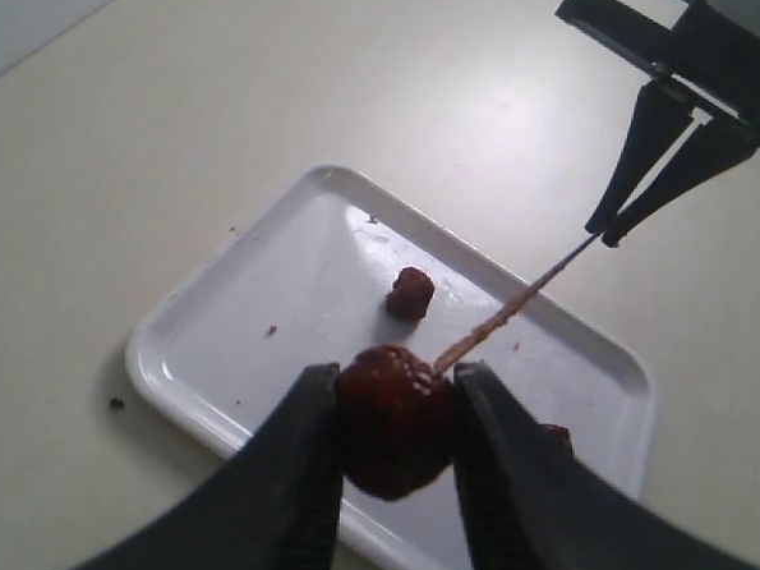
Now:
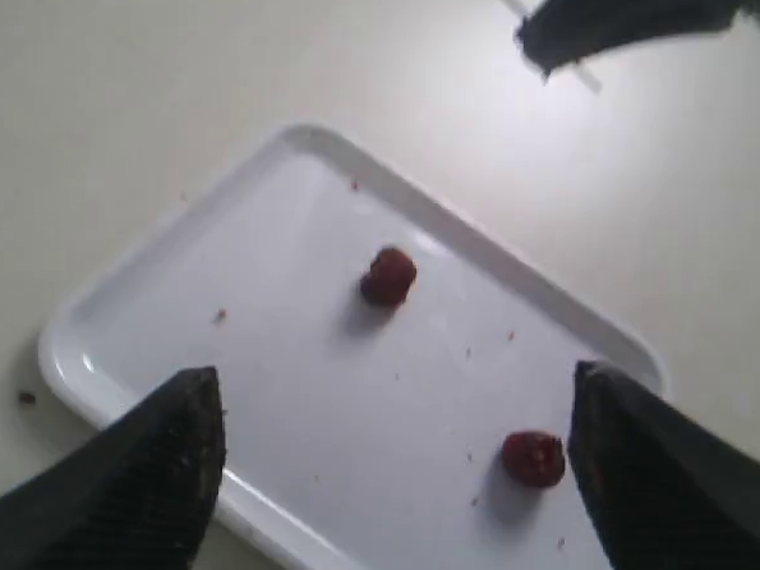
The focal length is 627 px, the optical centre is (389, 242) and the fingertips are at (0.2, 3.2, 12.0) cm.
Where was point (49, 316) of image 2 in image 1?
[132, 330]
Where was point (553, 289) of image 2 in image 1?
[552, 306]
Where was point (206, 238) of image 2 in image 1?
[253, 265]
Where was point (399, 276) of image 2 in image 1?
[419, 294]
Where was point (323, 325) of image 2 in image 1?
[358, 337]
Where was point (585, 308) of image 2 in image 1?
[577, 323]
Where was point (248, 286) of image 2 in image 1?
[292, 306]
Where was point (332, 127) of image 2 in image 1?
[352, 167]
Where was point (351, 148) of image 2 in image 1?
[369, 186]
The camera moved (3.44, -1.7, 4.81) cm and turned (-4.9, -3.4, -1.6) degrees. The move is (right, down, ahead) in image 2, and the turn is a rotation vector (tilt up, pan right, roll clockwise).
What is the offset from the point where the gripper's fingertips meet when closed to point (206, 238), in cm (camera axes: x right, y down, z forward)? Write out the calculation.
Same point in image 1: (253, 265)
Lens distortion: small
With the camera's turn undone = (253, 265) rotated by (4.9, 3.4, 1.6) degrees = (292, 208)
Disparity in x = 292 - 206 = 86 px
Pixels from centre = 292 - 389 = -97 px
Depth = (focal length * move right - pixels from centre * move ahead) / disparity = (627 * 3.44 - (-97) * 4.81) / 86 = (2156.88 - (-466.57)) / 86 = 2623.45 / 86 = 30.5 cm
Right of the camera = (x - centre x) * depth / focal length = (206 - 389) * 30.5 / 627 = -8.9 cm
Down from the camera = (y - centre y) * depth / focal length = (238 - 242) * 30.5 / 627 = -0.2 cm
From the fingertips = (right, down, depth) - fingertips = (-8.9, -0.2, 30.5) - (0.2, 3.2, 12.0) = (-9.1, -3.4, 18.5) cm
Between the fingers? no
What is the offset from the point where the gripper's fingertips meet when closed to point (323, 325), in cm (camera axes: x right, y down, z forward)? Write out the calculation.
Same point in image 1: (358, 337)
Lens distortion: small
With the camera's turn undone = (358, 337) rotated by (4.9, 3.4, 1.6) degrees = (393, 282)
Disparity in x = 393 - 323 = 70 px
Pixels from centre = 393 - 389 = 4 px
Depth = (focal length * move right - pixels from centre * move ahead) / disparity = (627 * 3.44 - 4 * 4.81) / 70 = (2156.88 - 19.24) / 70 = 2137.64 / 70 = 30.5 cm
Right of the camera = (x - centre x) * depth / focal length = (323 - 389) * 30.5 / 627 = -3.2 cm
Down from the camera = (y - centre y) * depth / focal length = (325 - 242) * 30.5 / 627 = 4.0 cm
From the fingertips = (right, down, depth) - fingertips = (-3.2, 4.0, 30.5) - (0.2, 3.2, 12.0) = (-3.4, 0.8, 18.5) cm
Between the fingers? no
